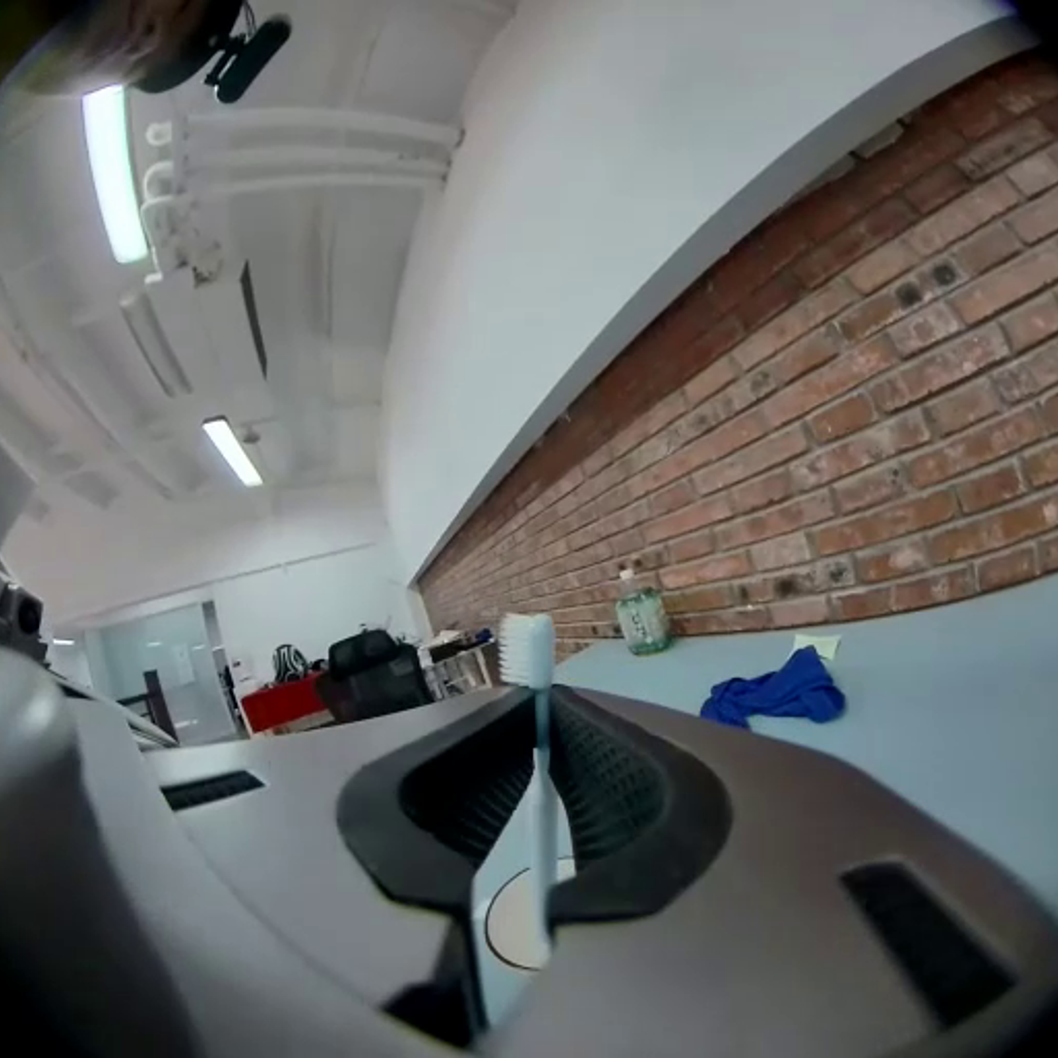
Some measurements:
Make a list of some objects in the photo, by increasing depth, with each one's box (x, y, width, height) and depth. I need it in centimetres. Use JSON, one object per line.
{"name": "blue cloth", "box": [701, 647, 144, 80], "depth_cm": 28.5}
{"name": "clear plastic bottle", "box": [616, 568, 56, 87], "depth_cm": 69.3}
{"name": "black office chair", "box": [320, 630, 112, 93], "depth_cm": 142.9}

